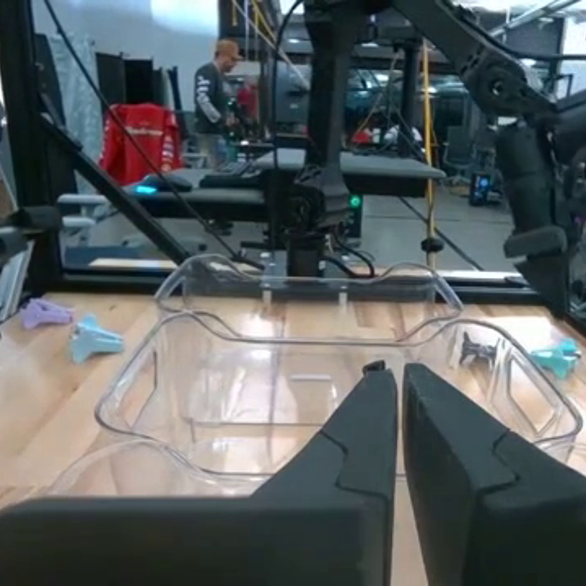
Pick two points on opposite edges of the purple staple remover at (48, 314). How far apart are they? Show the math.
Actual span ≈ 5.9 cm
Edge pixels: (23, 314), (72, 314)
Span in the image = 72 - 23 = 49 px
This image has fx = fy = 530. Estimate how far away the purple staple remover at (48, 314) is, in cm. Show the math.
Distance from the camera = focal length * actual span / span in the image = 530 * 5.9 / 49 = 63.8 cm
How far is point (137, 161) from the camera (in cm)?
309.1
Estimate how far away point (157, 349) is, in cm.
35.7
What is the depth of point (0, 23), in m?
0.598
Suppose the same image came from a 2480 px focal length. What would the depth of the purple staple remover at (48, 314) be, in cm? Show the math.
Distance from the camera = focal length * actual span / span in the image = 2480 * 5.9 / 49 = 298.6 cm
